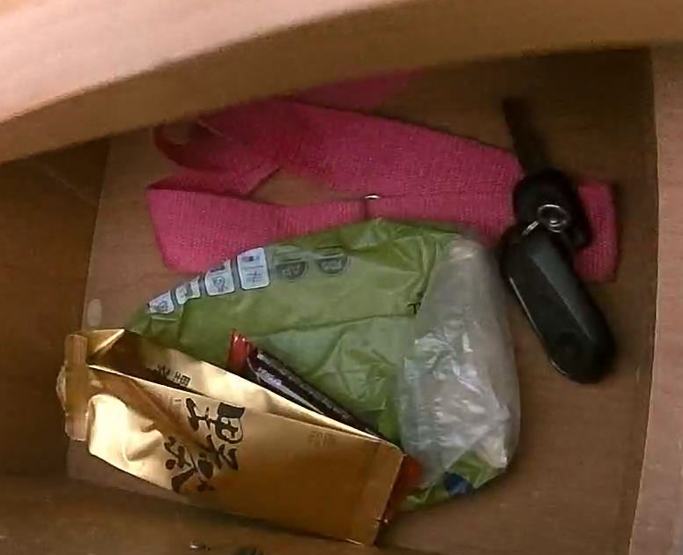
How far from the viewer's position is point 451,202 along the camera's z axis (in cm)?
25.5

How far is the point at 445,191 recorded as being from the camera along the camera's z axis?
10.13 inches

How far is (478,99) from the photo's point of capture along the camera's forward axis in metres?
0.264

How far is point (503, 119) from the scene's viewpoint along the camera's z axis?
25.6 centimetres

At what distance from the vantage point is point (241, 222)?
0.952ft

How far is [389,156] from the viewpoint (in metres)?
0.270

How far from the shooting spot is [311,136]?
286 millimetres

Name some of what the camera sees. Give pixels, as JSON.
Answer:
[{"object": "gold pouch", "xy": [234, 450]}]

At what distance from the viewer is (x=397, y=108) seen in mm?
279
